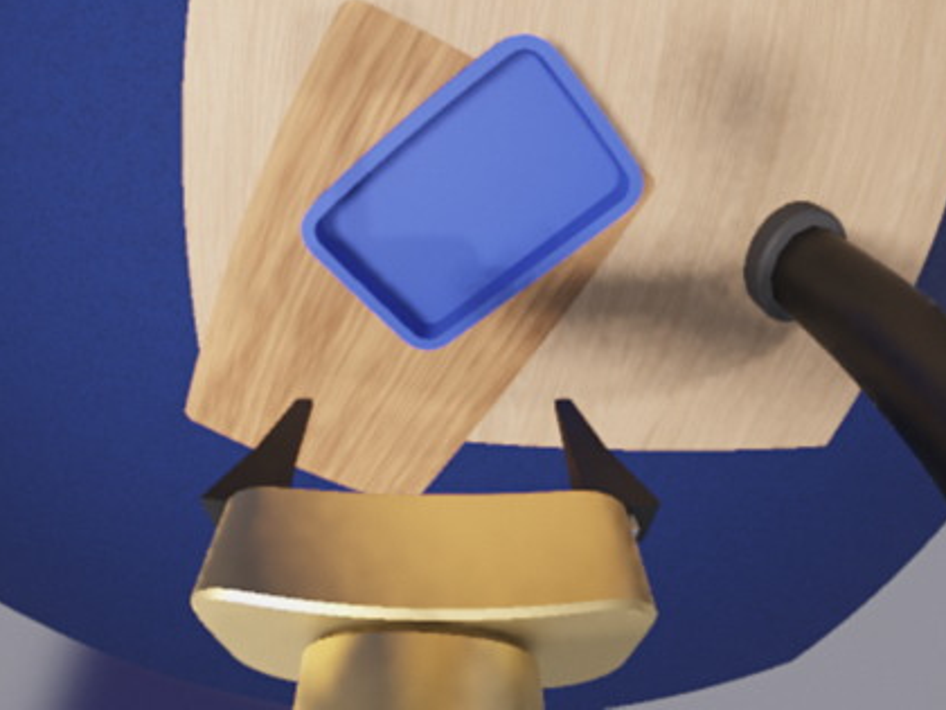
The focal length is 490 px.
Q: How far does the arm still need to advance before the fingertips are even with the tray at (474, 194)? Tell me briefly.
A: Around 136 mm to go.
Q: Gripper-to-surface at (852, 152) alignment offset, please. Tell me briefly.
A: You'd go 297 mm right and 85 mm up.
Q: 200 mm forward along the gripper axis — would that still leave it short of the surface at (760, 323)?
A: no
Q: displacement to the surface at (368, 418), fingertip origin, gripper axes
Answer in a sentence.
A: The fingertips need to go 58 mm left, 131 mm down and 139 mm forward.
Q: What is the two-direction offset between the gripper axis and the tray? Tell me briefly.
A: I'd say 20 mm right and 37 mm up.
